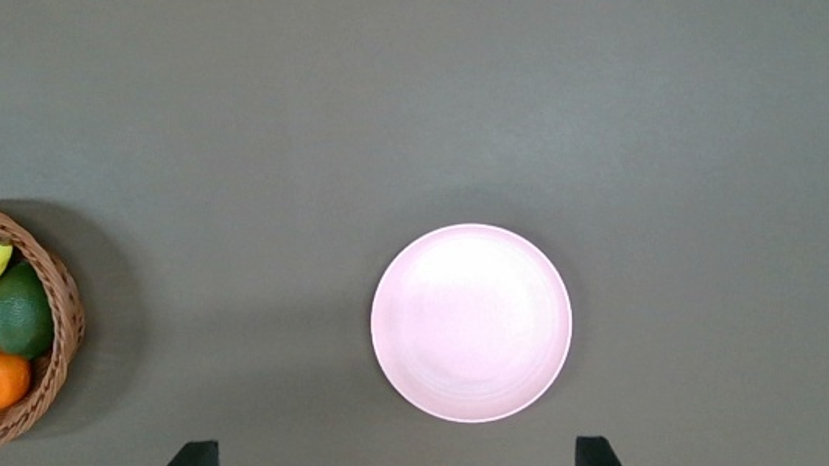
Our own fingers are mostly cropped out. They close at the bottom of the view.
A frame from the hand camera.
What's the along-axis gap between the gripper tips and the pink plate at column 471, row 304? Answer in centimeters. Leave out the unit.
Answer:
43.8
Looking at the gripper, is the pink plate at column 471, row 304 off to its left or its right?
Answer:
right
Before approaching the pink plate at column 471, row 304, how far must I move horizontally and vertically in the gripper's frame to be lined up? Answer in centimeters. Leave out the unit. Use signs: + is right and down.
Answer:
4.8, 6.6
